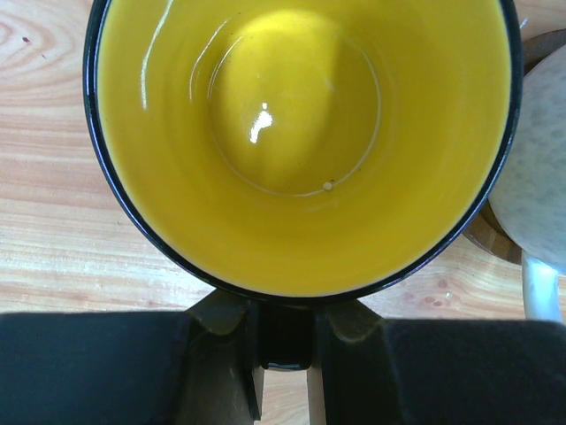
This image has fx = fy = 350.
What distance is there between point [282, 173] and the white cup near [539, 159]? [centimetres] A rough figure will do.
9cm
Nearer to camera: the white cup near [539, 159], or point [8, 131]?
the white cup near [539, 159]
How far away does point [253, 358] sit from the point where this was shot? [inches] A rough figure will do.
3in
